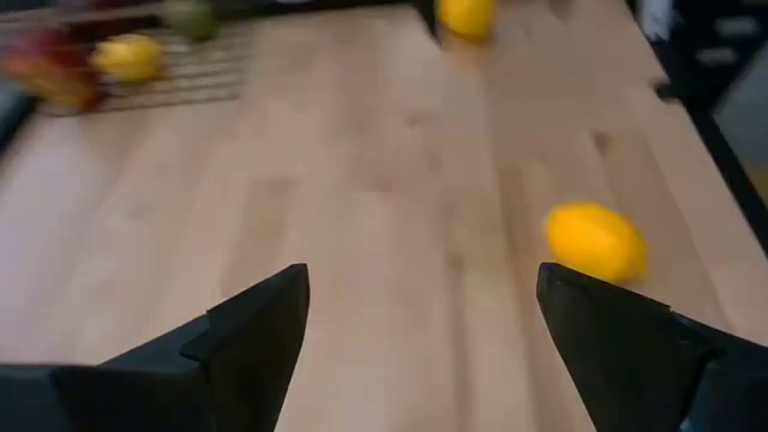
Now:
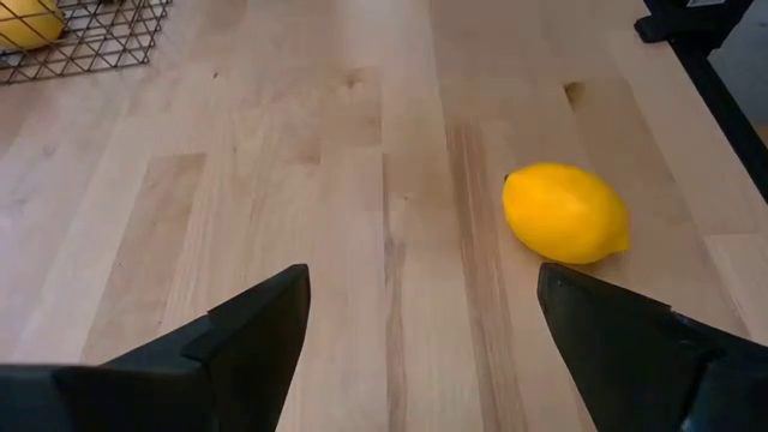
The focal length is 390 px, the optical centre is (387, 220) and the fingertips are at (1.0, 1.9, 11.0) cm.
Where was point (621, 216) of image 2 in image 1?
[639, 247]
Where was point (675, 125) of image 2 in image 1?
[684, 173]
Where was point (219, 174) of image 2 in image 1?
[306, 196]
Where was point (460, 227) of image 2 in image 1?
[508, 249]
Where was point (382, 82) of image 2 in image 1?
[439, 125]
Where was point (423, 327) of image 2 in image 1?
[480, 330]
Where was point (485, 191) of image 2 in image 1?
[528, 221]
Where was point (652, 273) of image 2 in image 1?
[664, 293]
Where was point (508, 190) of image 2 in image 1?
[551, 221]
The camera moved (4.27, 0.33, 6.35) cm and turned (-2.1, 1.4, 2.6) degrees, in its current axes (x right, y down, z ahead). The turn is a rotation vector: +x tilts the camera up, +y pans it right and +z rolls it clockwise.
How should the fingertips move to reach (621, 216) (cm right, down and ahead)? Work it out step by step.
In image 1: (639, 247)
Lens distortion: small
With the camera's turn undone = (639, 247) rotated by (2.1, -1.4, -2.6) degrees = (626, 221)
Shift in x = 626 - 621 = 5 px, too small to triangulate
Depth by eye ≈ 19.5 cm
Right of the camera = (x - centre x) * depth / focal length = (621 - 387) * 19.5 / 390 = 11.7 cm
Down from the camera = (y - centre y) * depth / focal length = (216 - 220) * 19.5 / 390 = -0.2 cm
From the fingertips = (right, down, depth) - fingertips = (11.7, -0.2, 19.5) - (1.0, 1.9, 11.0) = (10.7, -2.1, 8.5) cm
Between the fingers? no
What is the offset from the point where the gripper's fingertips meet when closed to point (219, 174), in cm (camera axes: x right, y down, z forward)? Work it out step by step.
In image 1: (306, 196)
Lens distortion: small
With the camera's turn undone = (306, 196) rotated by (2.1, -1.4, -2.6) degrees = (294, 185)
Shift in x = 294 - 219 = 75 px
Pixels from centre = 294 - 387 = -93 px
Depth = (focal length * move right - pixels from centre * move ahead) / shift = (390 * 4.27 - (-93) * 6.35) / 75 = (1665.3 - (-590.55)) / 75 = 2255.85 / 75 = 30.1 cm
Right of the camera = (x - centre x) * depth / focal length = (219 - 387) * 30.1 / 390 = -13.0 cm
Down from the camera = (y - centre y) * depth / focal length = (174 - 220) * 30.1 / 390 = -3.6 cm
From the fingertips = (right, down, depth) - fingertips = (-13.0, -3.6, 30.1) - (1.0, 1.9, 11.0) = (-14.0, -5.5, 19.1) cm
Between the fingers? no
